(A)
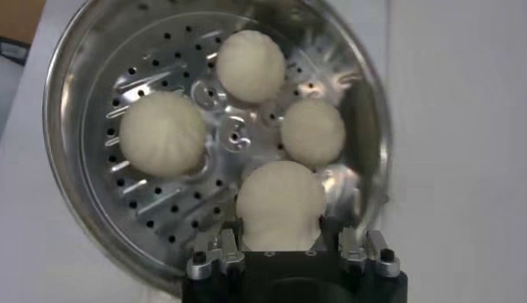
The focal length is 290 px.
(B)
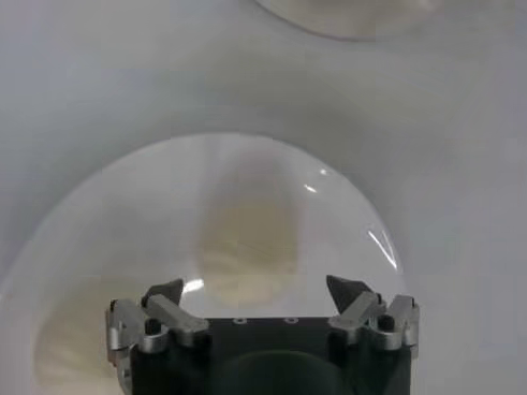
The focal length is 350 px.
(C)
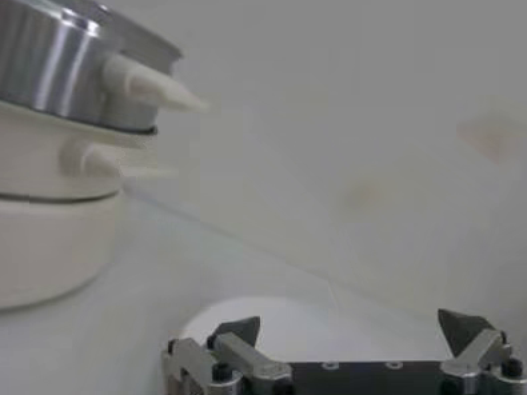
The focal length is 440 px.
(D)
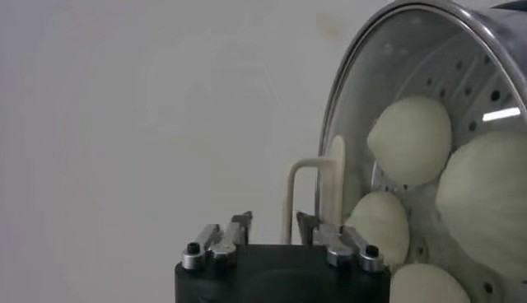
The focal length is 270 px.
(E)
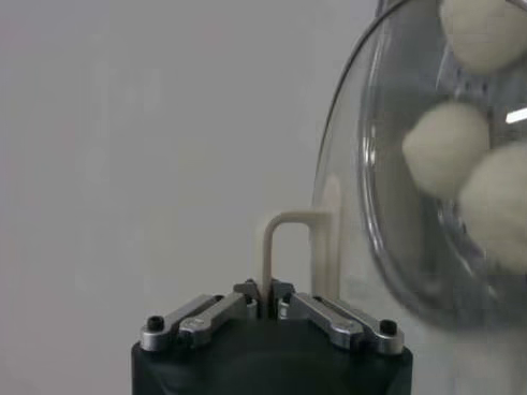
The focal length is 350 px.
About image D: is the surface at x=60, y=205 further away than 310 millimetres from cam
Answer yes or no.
Yes
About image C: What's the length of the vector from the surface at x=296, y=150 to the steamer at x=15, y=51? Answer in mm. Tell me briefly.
About 450 millimetres, straight-line.
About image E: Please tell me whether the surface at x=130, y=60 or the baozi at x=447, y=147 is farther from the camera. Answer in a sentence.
The farther one is the surface at x=130, y=60.
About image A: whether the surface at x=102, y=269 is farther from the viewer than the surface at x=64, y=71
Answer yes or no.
Yes
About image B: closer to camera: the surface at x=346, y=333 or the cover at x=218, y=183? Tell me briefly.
Should be the surface at x=346, y=333.
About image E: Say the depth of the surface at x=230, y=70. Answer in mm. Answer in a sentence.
I'd say 520 millimetres.
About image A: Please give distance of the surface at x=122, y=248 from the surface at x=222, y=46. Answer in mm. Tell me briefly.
Somewhere around 207 millimetres.
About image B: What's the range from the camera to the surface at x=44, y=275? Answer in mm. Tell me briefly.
219 millimetres, roughly.
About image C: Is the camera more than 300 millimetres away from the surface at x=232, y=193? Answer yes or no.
Yes
